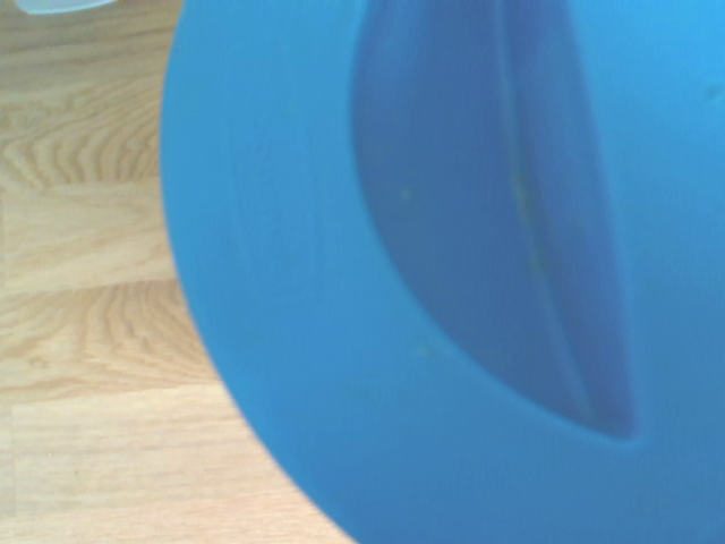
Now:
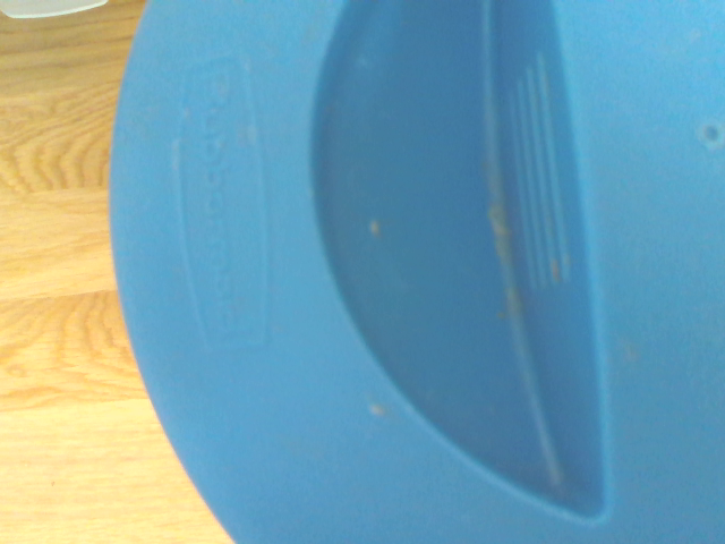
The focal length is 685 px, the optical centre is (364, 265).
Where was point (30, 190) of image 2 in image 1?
[48, 185]
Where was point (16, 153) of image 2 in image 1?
[33, 148]
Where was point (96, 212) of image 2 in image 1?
[115, 206]
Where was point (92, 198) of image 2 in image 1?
[110, 192]
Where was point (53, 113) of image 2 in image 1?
[70, 108]
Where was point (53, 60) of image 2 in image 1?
[69, 56]
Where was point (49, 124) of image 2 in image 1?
[66, 119]
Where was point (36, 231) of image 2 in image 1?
[56, 225]
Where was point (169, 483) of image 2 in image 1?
[191, 471]
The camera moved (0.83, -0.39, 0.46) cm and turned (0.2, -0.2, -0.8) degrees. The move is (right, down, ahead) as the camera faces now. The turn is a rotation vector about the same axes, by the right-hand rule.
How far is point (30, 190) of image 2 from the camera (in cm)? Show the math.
Match in image 1: (48, 185)
Lens distortion: small
Corrected for the turn = (48, 185) rotated by (-0.2, 0.2, 0.8) degrees = (52, 183)
Parallax in x = 52 - 30 = 22 px
Pixels from centre = 52 - 364 = -312 px
Depth = (focal length × move right - pixels from centre × move ahead) / parallax = (685 × 0.83 - (-312) × 0.46) / 22 = (568.55 - (-143.52)) / 22 = 712.07 / 22 = 32.4 cm
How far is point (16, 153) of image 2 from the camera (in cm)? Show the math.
Match in image 1: (33, 148)
Lens distortion: small
Corrected for the turn = (33, 148) rotated by (-0.2, 0.2, 0.8) degrees = (38, 146)
Parallax in x = 38 - 16 = 22 px
Pixels from centre = 38 - 364 = -326 px
Depth = (focal length × move right - pixels from centre × move ahead) / parallax = (685 × 0.83 - (-326) × 0.46) / 22 = (568.55 - (-149.96)) / 22 = 718.51 / 22 = 32.7 cm
